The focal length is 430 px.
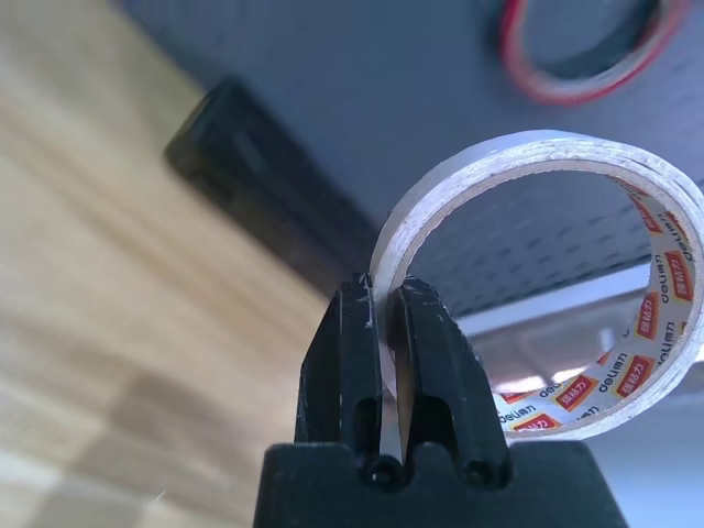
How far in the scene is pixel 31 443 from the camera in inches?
6.26

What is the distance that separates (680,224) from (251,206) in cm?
21.5

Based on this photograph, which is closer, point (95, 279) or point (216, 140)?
point (95, 279)

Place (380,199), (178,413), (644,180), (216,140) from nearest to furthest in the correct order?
(644,180) → (178,413) → (216,140) → (380,199)

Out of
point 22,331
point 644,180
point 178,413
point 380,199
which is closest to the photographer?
point 644,180

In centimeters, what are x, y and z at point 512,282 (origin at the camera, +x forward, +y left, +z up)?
(40.9, -15.4, -1.9)

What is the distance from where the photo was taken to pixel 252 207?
270mm

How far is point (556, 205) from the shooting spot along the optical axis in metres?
0.340

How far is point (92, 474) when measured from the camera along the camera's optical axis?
171 millimetres

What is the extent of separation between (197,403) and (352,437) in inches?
6.65

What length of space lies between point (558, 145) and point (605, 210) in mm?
278

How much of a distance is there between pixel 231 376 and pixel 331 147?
0.585ft

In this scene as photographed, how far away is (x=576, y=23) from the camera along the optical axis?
0.246m

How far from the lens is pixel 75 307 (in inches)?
7.38

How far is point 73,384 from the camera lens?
0.579ft

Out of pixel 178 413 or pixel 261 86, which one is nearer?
pixel 178 413

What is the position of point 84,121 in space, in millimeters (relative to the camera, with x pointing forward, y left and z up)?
(223, 136, 72)

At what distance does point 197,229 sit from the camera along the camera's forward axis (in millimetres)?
257

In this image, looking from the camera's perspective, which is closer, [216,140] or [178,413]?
[178,413]

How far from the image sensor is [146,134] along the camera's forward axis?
25.2cm

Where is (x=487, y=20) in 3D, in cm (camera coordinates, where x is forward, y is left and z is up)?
(25.0, -8.0, 13.9)

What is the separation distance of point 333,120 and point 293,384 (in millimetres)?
182

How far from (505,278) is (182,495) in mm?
320
